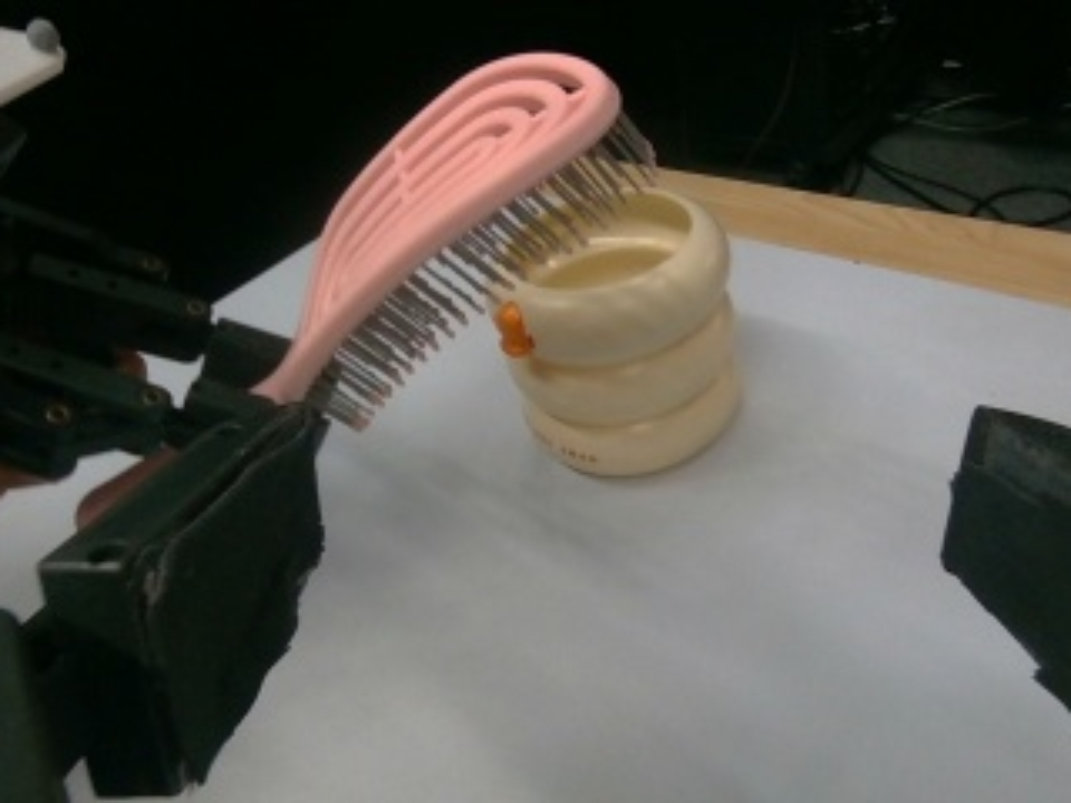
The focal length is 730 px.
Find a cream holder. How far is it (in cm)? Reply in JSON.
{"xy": [614, 319], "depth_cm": 26.6}
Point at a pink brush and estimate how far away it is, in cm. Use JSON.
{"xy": [423, 242], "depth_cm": 16.5}
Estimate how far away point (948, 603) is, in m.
0.252
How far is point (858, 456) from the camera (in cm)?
30.7
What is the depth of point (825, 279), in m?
0.400
